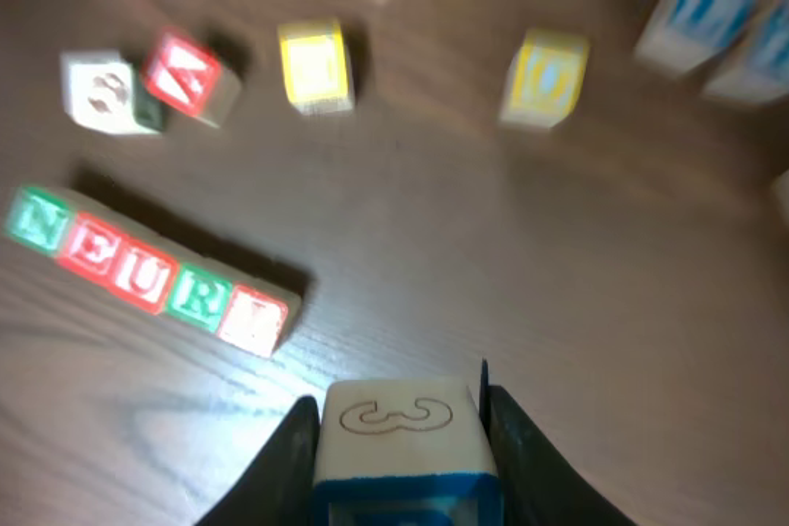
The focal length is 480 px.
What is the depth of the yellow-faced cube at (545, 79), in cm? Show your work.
Actual size ≈ 3.4 cm
Edge pixels: (509, 72), (580, 87)
Size in pixels = √((580 − 509)² + (87 − 72)²) = 73 px
Depth = focal length × actual size / size in pixels = 480 × 3.4 / 73 = 22.4 cm
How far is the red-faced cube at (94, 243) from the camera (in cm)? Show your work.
Actual size ≈ 3.0 cm
Edge pixels: (81, 274), (104, 222)
Size in pixels = √((104 − 81)² + (274 − 222)²) = 57 px
Depth = focal length × actual size / size in pixels = 480 × 3.0 / 57 = 25.3 cm
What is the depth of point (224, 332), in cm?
24.1
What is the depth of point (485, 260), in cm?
26.1
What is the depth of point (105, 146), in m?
0.27
